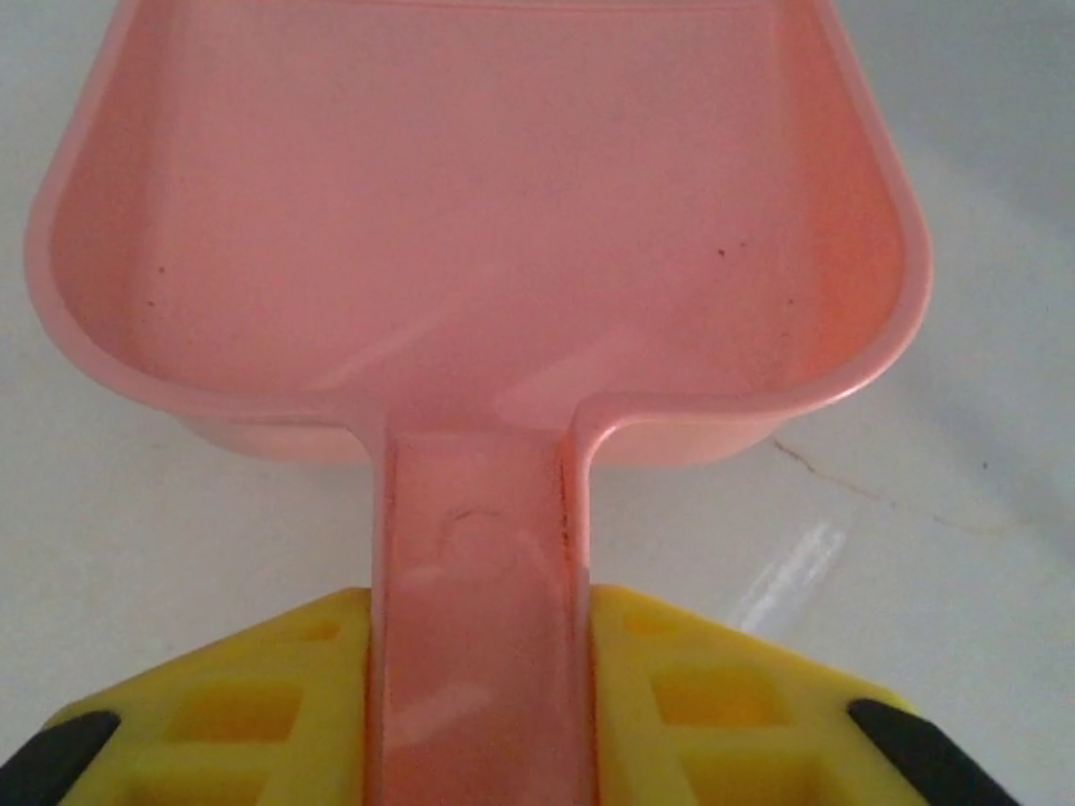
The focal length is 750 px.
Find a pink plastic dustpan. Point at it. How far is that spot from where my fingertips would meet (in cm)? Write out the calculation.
Where the fingertips would meet: pixel (481, 627), depth ≈ 9.4 cm
Pink plastic dustpan: pixel (469, 219), depth ≈ 14.6 cm
Ahead = object depth − fingertip depth = 14.6 − 9.4 = 5.2 cm
Right of the fingertips ≈ -0.2 cm
Down from the fingertips ≈ -6.0 cm
Straight-line distance = √(ahead² + right² + down²) = √(5.2² + (-0.2)² + (-6.0)²) = 7.9 cm
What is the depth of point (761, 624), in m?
0.185
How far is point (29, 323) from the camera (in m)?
0.184
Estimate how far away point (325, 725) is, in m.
0.066
